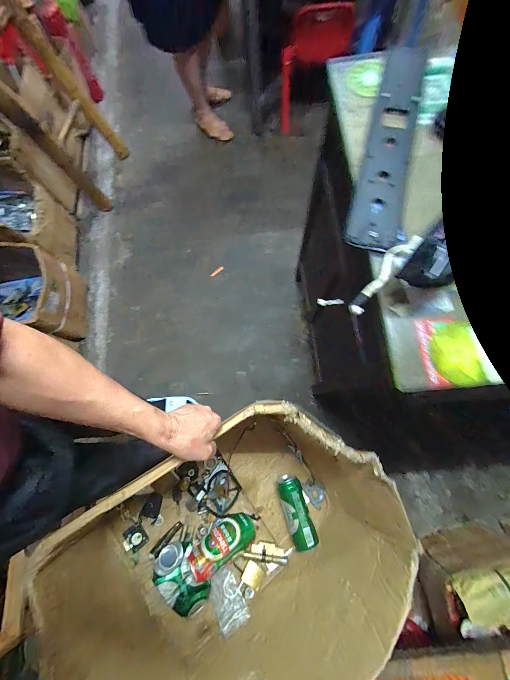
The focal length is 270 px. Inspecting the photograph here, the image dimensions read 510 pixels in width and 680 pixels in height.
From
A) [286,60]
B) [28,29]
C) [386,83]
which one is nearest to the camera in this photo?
[386,83]

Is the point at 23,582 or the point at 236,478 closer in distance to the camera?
the point at 23,582

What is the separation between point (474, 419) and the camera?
1.12 metres

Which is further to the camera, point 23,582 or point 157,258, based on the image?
point 157,258

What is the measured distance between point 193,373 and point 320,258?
2.505 feet

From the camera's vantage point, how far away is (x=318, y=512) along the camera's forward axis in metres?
0.73

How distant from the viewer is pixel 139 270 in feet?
4.61

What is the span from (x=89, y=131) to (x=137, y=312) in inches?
49.35

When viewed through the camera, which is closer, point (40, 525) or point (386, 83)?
point (40, 525)

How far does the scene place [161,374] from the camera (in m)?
1.17

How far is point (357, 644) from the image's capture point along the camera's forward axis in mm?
425

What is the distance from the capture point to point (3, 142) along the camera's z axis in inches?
44.63

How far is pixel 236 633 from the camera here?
571 mm

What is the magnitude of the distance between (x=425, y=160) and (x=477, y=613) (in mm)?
1089

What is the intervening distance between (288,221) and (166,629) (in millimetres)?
1532

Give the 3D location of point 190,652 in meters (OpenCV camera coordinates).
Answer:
(-0.138, 0.666, 0.565)

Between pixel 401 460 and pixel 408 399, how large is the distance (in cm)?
26.3

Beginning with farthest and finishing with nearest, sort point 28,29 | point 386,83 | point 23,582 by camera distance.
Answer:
point 28,29, point 386,83, point 23,582

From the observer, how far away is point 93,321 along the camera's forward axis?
126.9 cm

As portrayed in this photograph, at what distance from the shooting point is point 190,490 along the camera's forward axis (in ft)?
2.22

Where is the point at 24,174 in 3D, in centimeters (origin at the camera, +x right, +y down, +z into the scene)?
(-99.9, -71.7, 114.8)

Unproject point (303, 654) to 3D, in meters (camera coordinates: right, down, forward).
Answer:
(0.085, 0.549, 0.463)

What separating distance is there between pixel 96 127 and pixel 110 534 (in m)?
2.07
